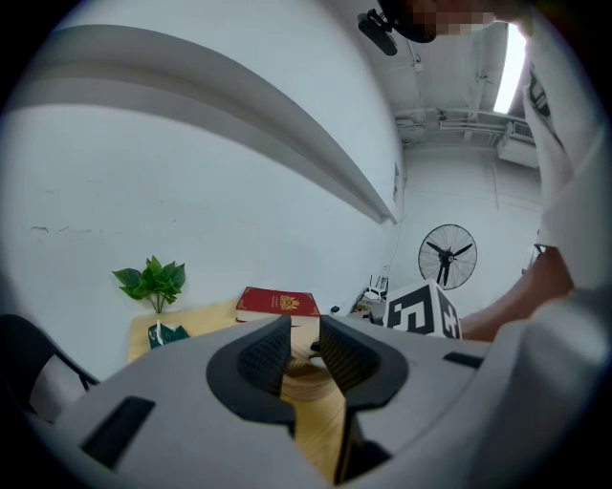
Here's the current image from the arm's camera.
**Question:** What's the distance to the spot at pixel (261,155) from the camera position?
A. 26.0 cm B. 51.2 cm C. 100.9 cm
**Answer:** B

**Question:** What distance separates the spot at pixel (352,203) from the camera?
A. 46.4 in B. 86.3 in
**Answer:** A

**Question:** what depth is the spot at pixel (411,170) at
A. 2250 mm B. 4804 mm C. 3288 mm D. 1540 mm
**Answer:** A

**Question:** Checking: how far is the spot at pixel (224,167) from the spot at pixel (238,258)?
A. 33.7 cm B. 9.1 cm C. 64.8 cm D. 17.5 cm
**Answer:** A

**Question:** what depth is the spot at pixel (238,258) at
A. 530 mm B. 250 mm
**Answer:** A

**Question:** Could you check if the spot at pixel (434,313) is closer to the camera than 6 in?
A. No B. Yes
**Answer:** B

